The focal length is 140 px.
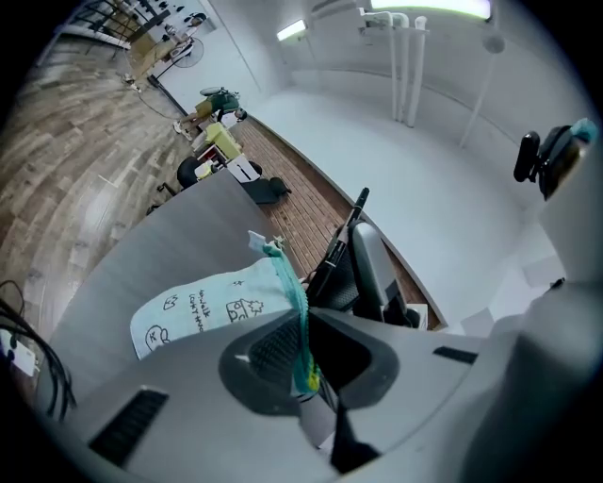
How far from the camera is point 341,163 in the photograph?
1.330 meters

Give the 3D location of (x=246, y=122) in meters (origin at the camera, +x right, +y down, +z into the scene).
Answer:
(-1.491, -3.152, 3.029)

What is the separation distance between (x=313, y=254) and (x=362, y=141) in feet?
4.510

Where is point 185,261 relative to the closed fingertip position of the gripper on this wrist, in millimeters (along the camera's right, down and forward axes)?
(-223, -13, 107)

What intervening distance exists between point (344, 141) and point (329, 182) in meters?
0.636

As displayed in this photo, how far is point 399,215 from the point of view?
3.224 feet

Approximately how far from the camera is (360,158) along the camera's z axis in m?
1.282

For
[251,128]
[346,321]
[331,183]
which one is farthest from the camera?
[251,128]

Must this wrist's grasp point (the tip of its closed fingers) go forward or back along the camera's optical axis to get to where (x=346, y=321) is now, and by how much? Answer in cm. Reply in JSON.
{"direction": "back", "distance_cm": 3.3}

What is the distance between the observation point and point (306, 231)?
1318 mm

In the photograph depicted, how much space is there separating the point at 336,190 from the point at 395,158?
27.46 inches

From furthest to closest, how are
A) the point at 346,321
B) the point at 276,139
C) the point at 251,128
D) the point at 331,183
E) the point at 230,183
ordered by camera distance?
the point at 251,128 > the point at 276,139 > the point at 331,183 > the point at 230,183 > the point at 346,321

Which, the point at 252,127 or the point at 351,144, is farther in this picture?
the point at 252,127

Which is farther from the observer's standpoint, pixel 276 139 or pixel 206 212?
pixel 276 139

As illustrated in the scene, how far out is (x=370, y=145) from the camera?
1306mm

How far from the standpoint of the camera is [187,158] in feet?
3.184

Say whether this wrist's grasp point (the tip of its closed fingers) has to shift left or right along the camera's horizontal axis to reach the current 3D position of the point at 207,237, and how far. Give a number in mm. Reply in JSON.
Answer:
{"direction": "left", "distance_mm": 244}

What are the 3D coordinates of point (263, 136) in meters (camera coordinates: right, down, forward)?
(-0.741, -1.982, 2.328)

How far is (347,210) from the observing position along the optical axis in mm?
1274

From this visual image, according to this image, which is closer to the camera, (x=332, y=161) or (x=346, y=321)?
(x=346, y=321)

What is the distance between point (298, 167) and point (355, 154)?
71.1 cm

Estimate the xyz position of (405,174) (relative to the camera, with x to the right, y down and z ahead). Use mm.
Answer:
(958, -608, 1079)

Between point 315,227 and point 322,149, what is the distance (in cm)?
97.0

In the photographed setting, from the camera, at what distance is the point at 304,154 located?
1.549m

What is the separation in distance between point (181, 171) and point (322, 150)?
142.6cm

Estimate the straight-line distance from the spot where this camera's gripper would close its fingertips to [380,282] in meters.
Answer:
0.062

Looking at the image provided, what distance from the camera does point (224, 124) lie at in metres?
3.074
